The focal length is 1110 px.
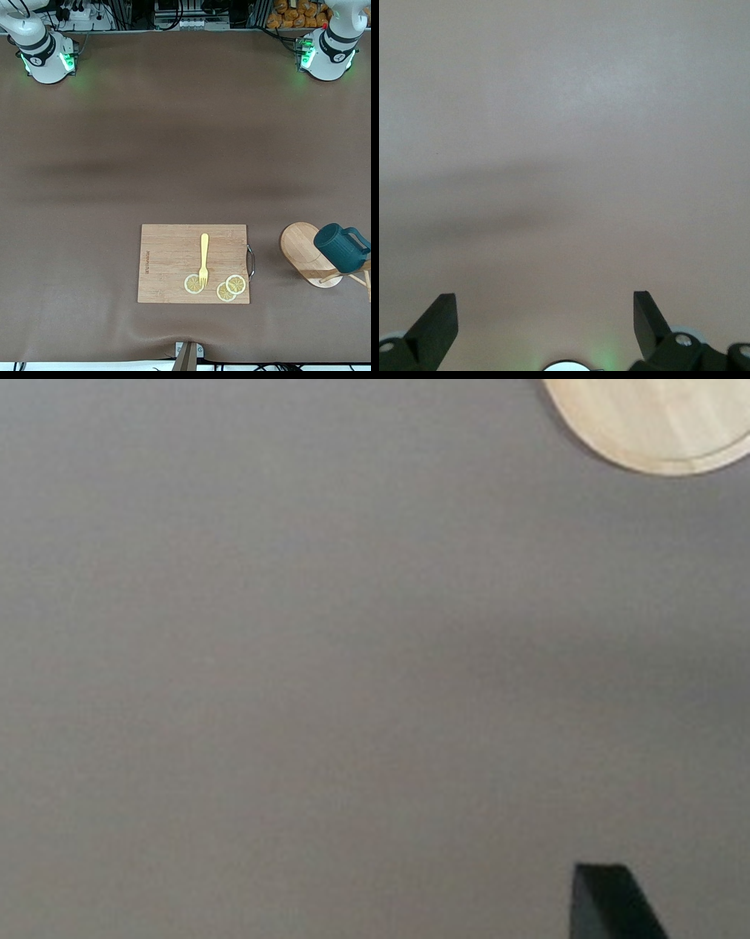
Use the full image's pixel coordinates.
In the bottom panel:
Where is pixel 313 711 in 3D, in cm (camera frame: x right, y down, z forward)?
(-3.5, 2.8, 62.3)

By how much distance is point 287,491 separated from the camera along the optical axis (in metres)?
0.59

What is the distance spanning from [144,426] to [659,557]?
28.4 centimetres

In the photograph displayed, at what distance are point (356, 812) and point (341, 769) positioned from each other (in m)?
0.03

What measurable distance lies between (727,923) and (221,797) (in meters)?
0.29

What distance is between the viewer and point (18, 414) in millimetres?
578

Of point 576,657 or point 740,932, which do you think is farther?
point 740,932

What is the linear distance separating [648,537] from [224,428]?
233 mm

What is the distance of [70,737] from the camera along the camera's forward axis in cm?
62.8

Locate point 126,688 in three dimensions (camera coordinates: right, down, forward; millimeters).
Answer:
(-138, 16, 620)

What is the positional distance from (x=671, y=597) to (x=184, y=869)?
1.019ft

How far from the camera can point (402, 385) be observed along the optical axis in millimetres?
574

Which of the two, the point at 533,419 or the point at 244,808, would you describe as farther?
the point at 244,808

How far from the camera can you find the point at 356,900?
25.70 inches

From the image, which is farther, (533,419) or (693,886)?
(693,886)

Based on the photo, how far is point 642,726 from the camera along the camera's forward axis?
2.046 feet

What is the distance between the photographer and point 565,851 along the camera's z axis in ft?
2.11

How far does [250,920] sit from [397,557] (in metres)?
0.23

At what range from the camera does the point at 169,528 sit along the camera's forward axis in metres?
0.59

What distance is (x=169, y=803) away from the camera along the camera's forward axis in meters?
0.64

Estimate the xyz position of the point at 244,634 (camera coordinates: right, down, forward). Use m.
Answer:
(-0.072, -0.014, 0.611)
